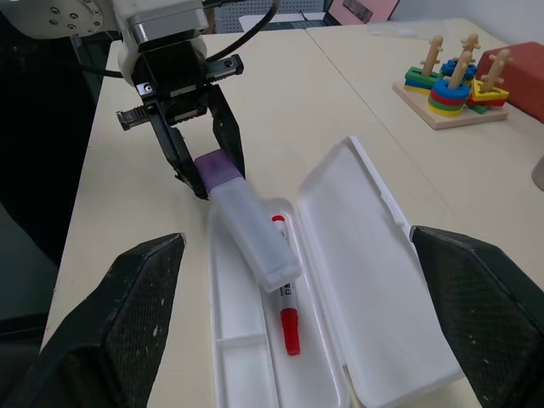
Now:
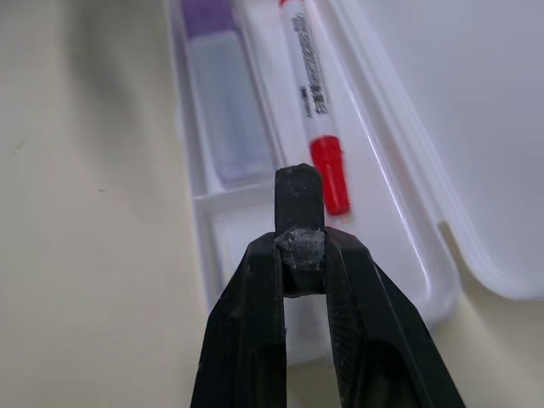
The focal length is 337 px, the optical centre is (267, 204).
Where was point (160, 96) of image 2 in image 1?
[199, 274]
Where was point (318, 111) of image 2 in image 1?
[286, 293]
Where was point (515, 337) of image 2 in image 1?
out of view
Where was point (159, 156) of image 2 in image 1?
[196, 311]
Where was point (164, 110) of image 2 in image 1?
[201, 283]
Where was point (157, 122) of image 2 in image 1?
[196, 290]
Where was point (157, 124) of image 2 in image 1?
[196, 291]
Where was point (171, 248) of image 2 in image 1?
[199, 368]
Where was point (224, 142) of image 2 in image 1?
[234, 306]
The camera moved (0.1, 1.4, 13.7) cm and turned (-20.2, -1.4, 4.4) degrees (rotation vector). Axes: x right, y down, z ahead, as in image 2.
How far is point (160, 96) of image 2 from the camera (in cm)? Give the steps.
Match in image 1: (199, 274)
Lens distortion: small
With the camera's turn undone = (199, 274) rotated by (20.2, 1.4, -4.4) degrees = (209, 159)
Disparity in y = 159 - 96 = 63 px
Pixels from centre = 159 - 204 = -45 px
Depth = (focal length × move down - pixels from centre × move ahead) / disparity = (337 × 1.4 - (-45) × 13.7) / 63 = (471.8 - (-616.5)) / 63 = 1088.3 / 63 = 17.3 cm
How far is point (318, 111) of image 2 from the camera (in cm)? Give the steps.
Match in image 1: (286, 293)
Lens distortion: small
With the camera's turn undone = (286, 293) rotated by (20.2, 1.4, -4.4) degrees = (296, 170)
Disparity in y = 170 - 111 = 59 px
Pixels from centre = 170 - 204 = -34 px
Depth = (focal length × move down - pixels from centre × move ahead) / disparity = (337 × 1.4 - (-34) × 13.7) / 59 = (471.8 - (-465.8)) / 59 = 937.6 / 59 = 15.9 cm
